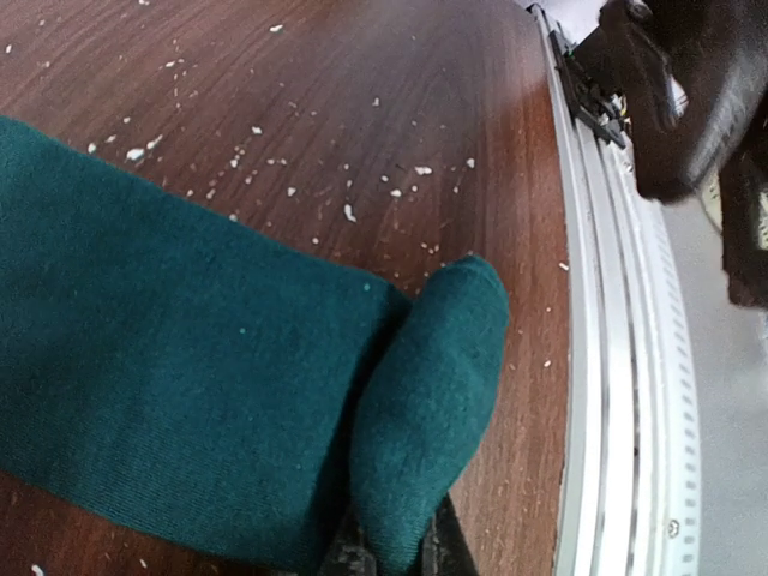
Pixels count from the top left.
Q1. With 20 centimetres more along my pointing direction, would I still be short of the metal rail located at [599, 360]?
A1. No

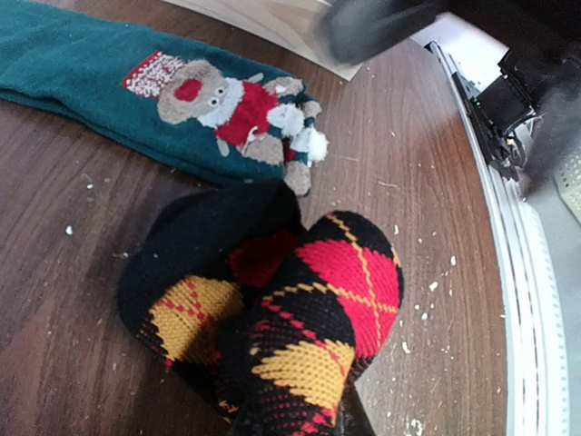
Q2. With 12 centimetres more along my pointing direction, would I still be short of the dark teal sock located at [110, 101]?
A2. No

